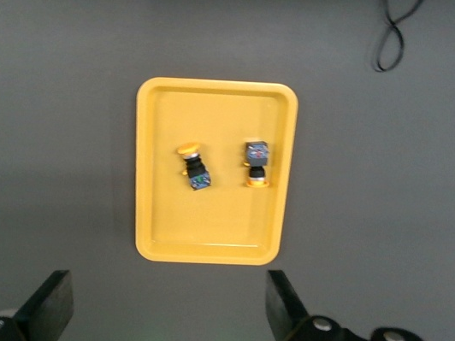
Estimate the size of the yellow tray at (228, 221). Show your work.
Physical size ≈ 33.3 cm
Edge pixels: (209, 262), (218, 80)
Size in pixels = √((218 - 209)² + (262 - 80)²) = 182 px
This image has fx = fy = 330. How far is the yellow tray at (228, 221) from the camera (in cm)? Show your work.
Distance = focal length × physical size / size in pixels = 330 × 33.3 / 182 = 60.4 cm
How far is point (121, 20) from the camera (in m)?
0.54
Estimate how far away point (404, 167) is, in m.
0.60
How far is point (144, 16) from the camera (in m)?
0.54
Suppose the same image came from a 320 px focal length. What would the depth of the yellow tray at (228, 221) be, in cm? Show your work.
Distance = focal length × physical size / size in pixels = 320 × 33.3 / 182 = 58.5 cm
